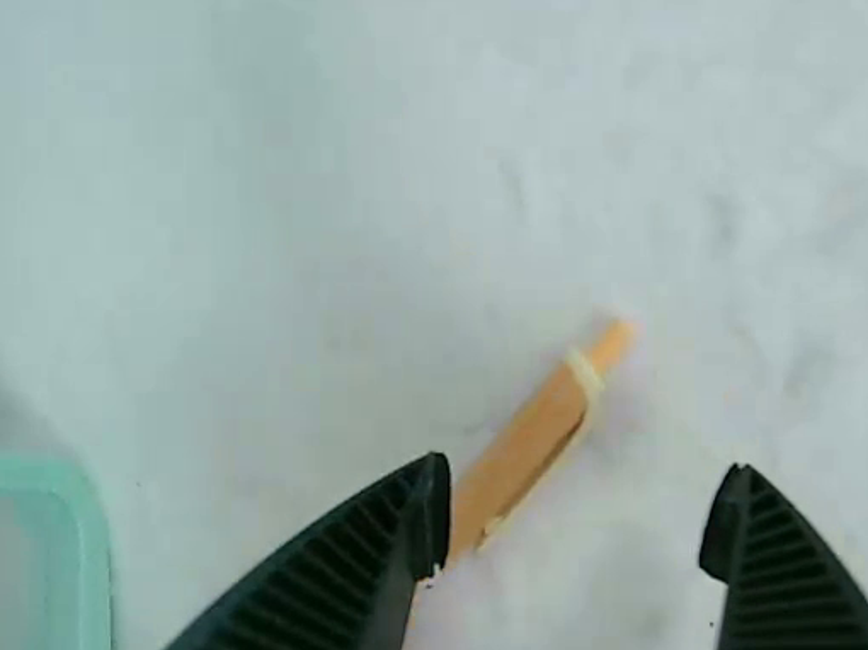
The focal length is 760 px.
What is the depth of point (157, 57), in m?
0.205
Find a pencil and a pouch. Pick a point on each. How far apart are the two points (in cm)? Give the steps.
Pencil: at (538, 433), depth ≈ 17.3 cm
Pouch: at (33, 547), depth ≈ 21.8 cm
Gap in the image plane ≈ 14.5 cm
Depth gap = 21.8 − 17.3 = 4.5 cm
Distance = √(gap in the image plane² + depth gap²) = √(14.5² + 4.5²) = 15.2 cm
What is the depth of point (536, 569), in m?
0.176
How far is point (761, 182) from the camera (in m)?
0.157
